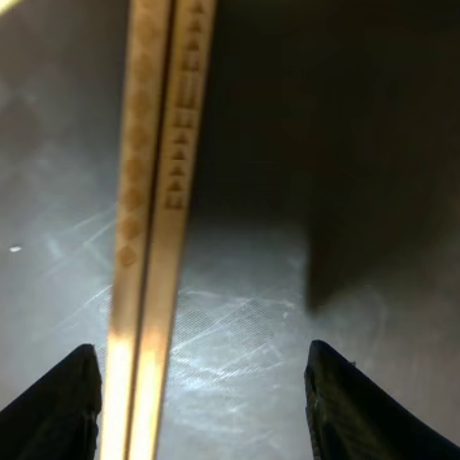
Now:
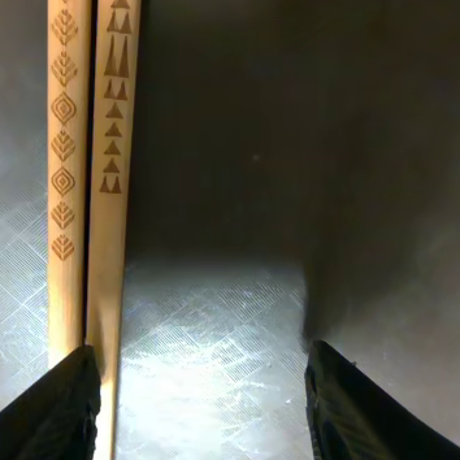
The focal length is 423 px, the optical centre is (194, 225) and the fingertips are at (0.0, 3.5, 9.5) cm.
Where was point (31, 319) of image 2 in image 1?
[92, 316]
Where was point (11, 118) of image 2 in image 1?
[88, 140]
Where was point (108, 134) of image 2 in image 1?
[174, 158]
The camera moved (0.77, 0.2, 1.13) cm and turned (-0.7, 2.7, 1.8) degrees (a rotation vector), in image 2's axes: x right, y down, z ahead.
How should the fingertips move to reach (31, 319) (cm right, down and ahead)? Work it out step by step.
In image 1: (92, 316)
Lens distortion: small
Without the rotation = (92, 316) rotated by (0.7, -2.7, -1.8) degrees = (74, 315)
Parallax in x = 74 − 31 = 43 px
Pixels from centre = 74 − 194 = -120 px
Depth = (focal length × move right − pixels from centre × move ahead) ÷ parallax = (423 × 0.77 − (-120) × 1.13) ÷ 43 = (325.71 − (-135.6)) ÷ 43 = 461.31 ÷ 43 = 10.7 cm
Right of the camera = (x − centre x) × depth ÷ focal length = (31 − 194) × 10.7 ÷ 423 = -4.1 cm
Down from the camera = (y − centre y) × depth ÷ focal length = (319 − 225) × 10.7 ÷ 423 = 2.4 cm
Offset = (right, down, depth) − fingertips = (-4.1, 2.4, 10.7) − (0.0, 3.5, 9.5) = (-4.1, -1.1, 1.2) cm
Would the fingertips close on that exact spot? no
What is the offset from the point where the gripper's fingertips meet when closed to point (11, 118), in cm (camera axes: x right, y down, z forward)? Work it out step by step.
In image 1: (88, 140)
Lens distortion: small
Without the rotation = (88, 140) rotated by (0.7, -2.7, -1.8) degrees = (63, 137)
Parallax in x = 63 − 11 = 52 px
Pixels from centre = 63 − 194 = -131 px
Depth = (focal length × move right − pixels from centre × move ahead) ÷ parallax = (423 × 0.77 − (-131) × 1.13) ÷ 52 = (325.71 − (-148.03)) ÷ 52 = 473.74 ÷ 52 = 9.1 cm
Right of the camera = (x − centre x) × depth ÷ focal length = (11 − 194) × 9.1 ÷ 423 = -3.9 cm
Down from the camera = (y − centre y) × depth ÷ focal length = (118 − 225) × 9.1 ÷ 423 = -2.3 cm
Offset = (right, down, depth) − fingertips = (-3.9, -2.3, 9.1) − (0.0, 3.5, 9.5) = (-3.9, -5.8, -0.4) cm
Would the fingertips close on that exact spot? no
